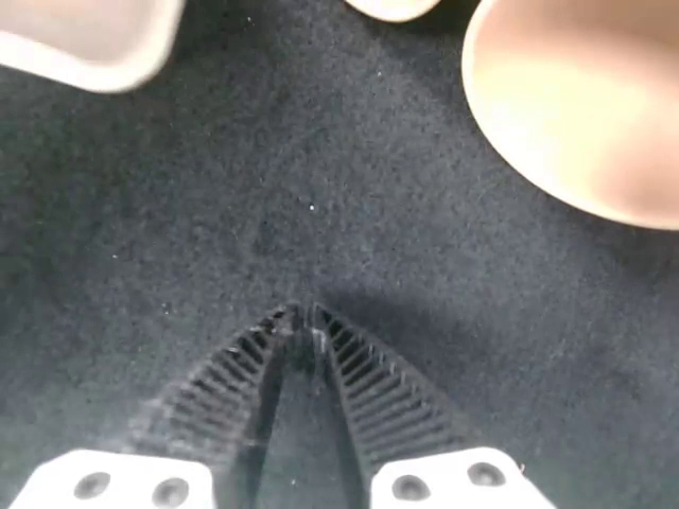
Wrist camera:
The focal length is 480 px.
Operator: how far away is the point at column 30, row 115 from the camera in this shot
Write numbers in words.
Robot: Thirteen centimetres.
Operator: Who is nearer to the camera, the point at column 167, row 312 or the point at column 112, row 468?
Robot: The point at column 112, row 468.
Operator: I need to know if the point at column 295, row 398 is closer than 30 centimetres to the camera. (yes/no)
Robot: Yes.
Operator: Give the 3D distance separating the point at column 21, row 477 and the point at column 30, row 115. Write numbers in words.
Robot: Ten centimetres.
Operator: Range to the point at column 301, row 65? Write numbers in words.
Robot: Fourteen centimetres.
